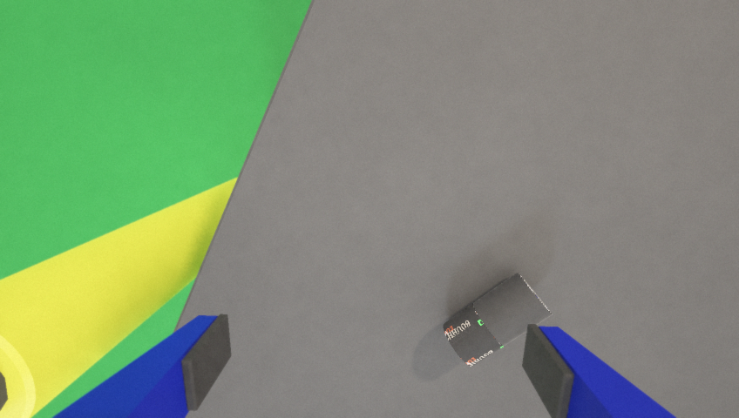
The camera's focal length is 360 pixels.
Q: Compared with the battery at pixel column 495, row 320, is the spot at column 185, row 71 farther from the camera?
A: Yep
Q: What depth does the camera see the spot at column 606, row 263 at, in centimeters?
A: Roughly 19.4 cm
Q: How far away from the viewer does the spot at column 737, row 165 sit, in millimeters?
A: Roughly 177 mm
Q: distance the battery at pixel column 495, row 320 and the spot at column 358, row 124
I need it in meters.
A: Roughly 0.121 m
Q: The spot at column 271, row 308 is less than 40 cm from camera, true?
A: Yep
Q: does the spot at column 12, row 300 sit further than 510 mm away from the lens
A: Nope
